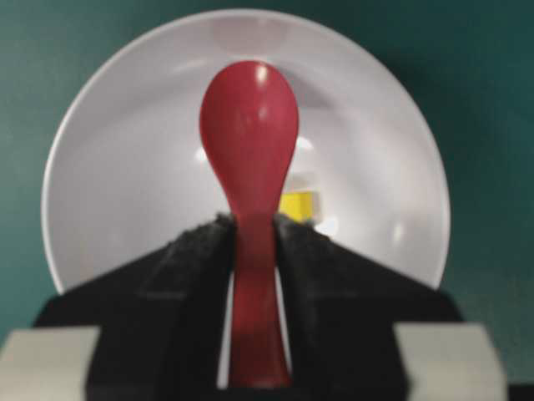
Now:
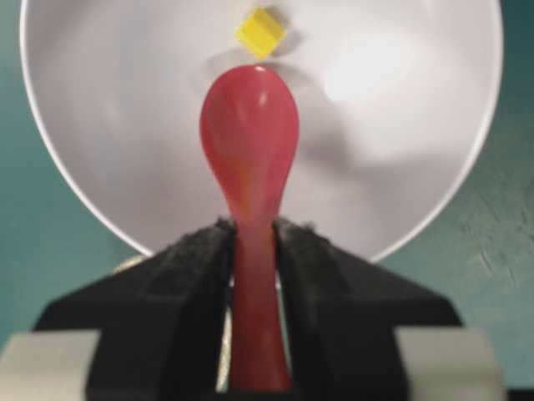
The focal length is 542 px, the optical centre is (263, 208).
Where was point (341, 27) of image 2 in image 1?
[323, 196]
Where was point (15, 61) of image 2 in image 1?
[35, 192]
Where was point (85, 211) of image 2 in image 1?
hidden
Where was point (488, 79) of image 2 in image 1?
[441, 246]
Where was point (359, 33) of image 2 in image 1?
[337, 202]
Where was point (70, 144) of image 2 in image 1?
[73, 262]
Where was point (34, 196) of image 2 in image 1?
[19, 317]
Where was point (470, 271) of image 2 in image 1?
out of view
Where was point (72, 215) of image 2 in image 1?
hidden
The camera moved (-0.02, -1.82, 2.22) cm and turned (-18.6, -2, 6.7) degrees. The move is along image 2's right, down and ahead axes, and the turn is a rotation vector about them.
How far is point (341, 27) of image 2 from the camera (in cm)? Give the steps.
Match in image 1: (323, 196)
Lens distortion: small
Corrected for the turn = (323, 196) rotated by (18.6, 2, -6.7) degrees = (334, 3)
Parallax in y = 3 - 27 = -24 px
Pixels from centre = 3 - 208 = -205 px
Depth = (focal length · move down - pixels from centre · move ahead) / parallax = (542 · (-1.82) - (-205) · 2.22) / (-24) = (-986.44 - (-455.1)) / (-24) = -531.34 / (-24) = 22.1 cm
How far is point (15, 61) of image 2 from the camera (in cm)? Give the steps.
Match in image 1: (35, 192)
Lens distortion: small
Corrected for the turn = (35, 192) rotated by (18.6, 2, -6.7) degrees = (34, 37)
Parallax in y = 37 - 61 = -24 px
Pixels from centre = 37 - 208 = -171 px
Depth = (focal length · move down - pixels from centre · move ahead) / parallax = (542 · (-1.82) - (-171) · 2.22) / (-24) = (-986.44 - (-379.62)) / (-24) = -606.82 / (-24) = 25.3 cm
